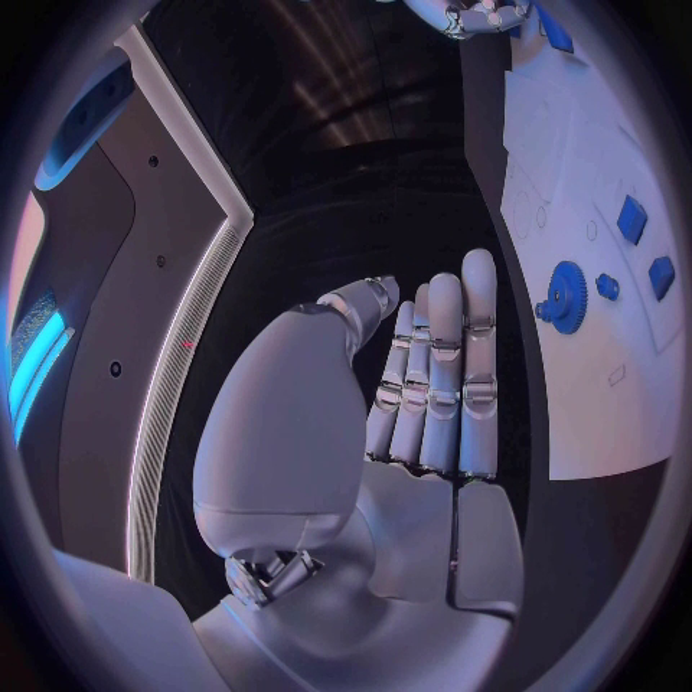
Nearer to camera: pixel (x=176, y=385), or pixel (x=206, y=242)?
Pixel (x=176, y=385).
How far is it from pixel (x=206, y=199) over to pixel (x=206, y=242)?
~38 centimetres.
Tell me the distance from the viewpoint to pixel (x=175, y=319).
~125 centimetres.
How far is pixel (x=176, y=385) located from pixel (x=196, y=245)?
~102 centimetres.
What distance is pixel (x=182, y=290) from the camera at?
~131 centimetres.
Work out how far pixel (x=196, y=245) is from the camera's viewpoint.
~139 centimetres.
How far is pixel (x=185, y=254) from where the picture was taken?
~131 centimetres.
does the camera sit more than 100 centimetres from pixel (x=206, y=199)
Yes.
